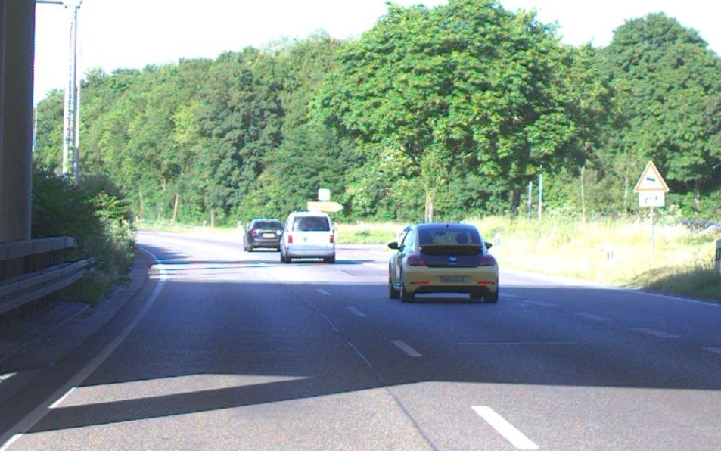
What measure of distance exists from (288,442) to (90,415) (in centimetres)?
282

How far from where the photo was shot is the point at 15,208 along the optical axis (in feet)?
117

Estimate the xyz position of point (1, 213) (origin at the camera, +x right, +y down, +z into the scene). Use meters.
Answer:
(-4.95, -0.16, 35.67)

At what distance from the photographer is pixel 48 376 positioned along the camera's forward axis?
2685cm

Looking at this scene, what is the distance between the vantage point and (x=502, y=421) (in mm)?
20224

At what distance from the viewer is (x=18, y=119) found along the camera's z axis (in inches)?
1411

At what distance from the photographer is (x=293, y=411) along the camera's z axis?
21.6 metres

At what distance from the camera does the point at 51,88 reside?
4112 centimetres

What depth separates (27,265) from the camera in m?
33.5

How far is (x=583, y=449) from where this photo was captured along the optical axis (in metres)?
17.9

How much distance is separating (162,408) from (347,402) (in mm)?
1715

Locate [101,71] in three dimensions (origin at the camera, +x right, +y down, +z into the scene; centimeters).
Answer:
(-735, -435, 7355)

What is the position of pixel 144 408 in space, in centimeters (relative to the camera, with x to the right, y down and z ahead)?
(-181, 152, 2170)

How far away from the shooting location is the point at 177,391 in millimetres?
23949
